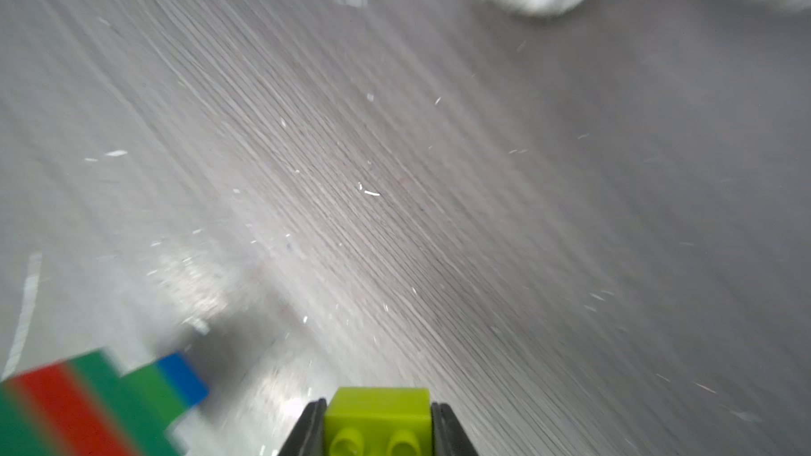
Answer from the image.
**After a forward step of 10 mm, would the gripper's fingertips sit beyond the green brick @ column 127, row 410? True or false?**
False.

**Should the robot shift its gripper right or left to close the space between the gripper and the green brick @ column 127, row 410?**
left

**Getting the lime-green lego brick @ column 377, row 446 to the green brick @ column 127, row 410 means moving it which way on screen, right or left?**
left

